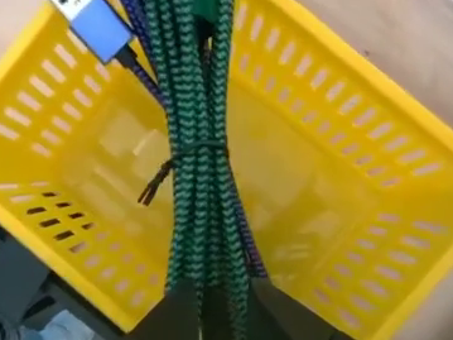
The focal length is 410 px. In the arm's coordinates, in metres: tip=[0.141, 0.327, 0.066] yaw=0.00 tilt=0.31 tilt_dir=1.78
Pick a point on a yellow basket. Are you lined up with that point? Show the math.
Yellow basket: at (75, 104)
Going straight down, the gripper lands at: (224, 294)
Offset right in the image ~ -0.060 m
Offset up in the image ~ 0.066 m
Image right, in the arm's axes = (cos(yaw), sin(yaw)) = (cos(0.00), sin(0.00)) = (1.000, 0.000)
Image up, in the arm's axes = (-sin(yaw), cos(yaw)) = (0.000, 1.000)
Move = offset right * image right + offset up * image up = -0.060 * (1.000, 0.000) + 0.066 * (0.000, 1.000) = (-0.060, 0.066) m
Goal = tip + move = (0.141, 0.327) + (-0.060, 0.066) = (0.081, 0.393) m
Length of the move = sqrt((-0.060)**2 + 0.066**2) = 0.089 m
Lined up (within 0.02 m)? 0.089 >= 0.02, so no
